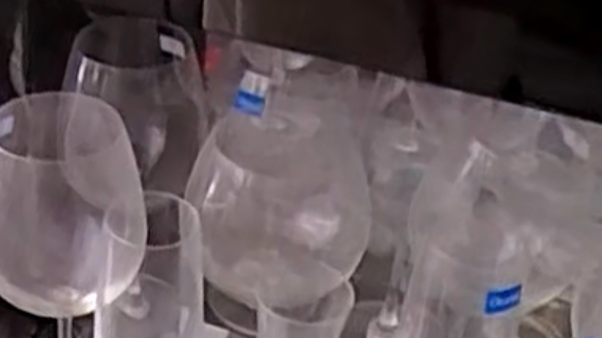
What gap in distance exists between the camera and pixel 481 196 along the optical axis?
0.581 meters

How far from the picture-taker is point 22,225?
54.6cm

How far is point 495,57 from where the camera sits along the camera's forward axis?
0.386m

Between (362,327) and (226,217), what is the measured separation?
0.544 ft

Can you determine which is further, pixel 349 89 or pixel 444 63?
pixel 349 89

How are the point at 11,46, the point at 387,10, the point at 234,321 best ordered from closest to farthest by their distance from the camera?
the point at 387,10
the point at 11,46
the point at 234,321

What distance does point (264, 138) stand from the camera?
2.733 ft

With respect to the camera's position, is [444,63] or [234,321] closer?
[444,63]

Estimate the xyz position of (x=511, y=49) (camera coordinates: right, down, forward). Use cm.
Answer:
(7.8, -4.5, 38.1)

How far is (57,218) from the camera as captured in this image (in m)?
0.558

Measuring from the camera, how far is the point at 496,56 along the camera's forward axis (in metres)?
0.385

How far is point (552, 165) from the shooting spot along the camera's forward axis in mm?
789

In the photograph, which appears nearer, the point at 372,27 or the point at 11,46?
the point at 372,27

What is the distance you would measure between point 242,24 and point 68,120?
155mm

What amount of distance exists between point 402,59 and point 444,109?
31.6cm

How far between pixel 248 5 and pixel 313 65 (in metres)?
0.342

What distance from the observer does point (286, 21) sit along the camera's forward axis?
40.7 cm

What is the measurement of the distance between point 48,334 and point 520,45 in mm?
414

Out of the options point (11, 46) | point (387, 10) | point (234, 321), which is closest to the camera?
point (387, 10)

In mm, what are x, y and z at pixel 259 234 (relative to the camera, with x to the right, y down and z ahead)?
(-27, 43, 644)

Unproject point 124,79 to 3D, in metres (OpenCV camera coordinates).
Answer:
(-0.117, -0.059, 0.645)

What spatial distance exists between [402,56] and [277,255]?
0.257 metres

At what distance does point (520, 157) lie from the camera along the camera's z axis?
2.605 feet
